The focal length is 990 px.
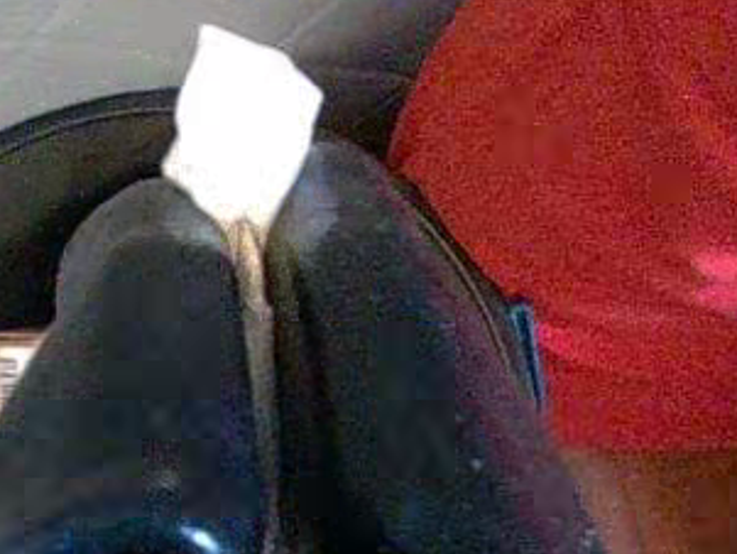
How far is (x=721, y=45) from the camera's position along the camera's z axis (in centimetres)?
23.7

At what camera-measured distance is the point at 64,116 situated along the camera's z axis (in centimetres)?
37.6

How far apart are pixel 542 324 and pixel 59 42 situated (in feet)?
0.671

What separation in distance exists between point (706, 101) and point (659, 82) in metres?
0.013

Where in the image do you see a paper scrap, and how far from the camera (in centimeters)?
(246, 128), 8.3 centimeters

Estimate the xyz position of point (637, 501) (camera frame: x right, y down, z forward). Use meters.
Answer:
(0.184, 0.156, 0.709)

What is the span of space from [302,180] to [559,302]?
0.298 metres

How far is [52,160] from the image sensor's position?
39.2cm

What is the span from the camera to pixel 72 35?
0.329 metres

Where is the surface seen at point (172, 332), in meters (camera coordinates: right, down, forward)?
(-0.012, 0.003, 0.061)

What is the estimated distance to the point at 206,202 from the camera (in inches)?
3.12

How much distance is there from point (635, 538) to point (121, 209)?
27.16 inches

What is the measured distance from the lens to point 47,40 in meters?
0.327

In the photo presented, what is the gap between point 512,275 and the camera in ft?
1.220

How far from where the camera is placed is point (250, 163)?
0.083 m
